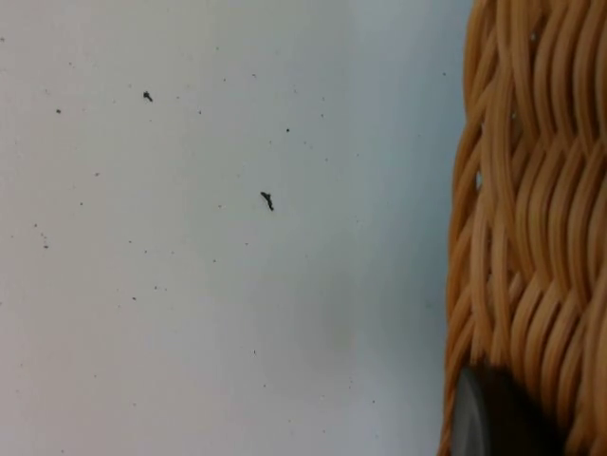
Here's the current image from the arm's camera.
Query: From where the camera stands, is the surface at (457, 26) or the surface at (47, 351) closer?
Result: surface at (47, 351)
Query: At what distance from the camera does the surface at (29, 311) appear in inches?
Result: 7.8
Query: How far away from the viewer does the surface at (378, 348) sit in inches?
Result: 11.9
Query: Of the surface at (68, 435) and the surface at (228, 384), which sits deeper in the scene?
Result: surface at (228, 384)
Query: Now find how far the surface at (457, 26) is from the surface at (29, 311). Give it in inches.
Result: 9.9
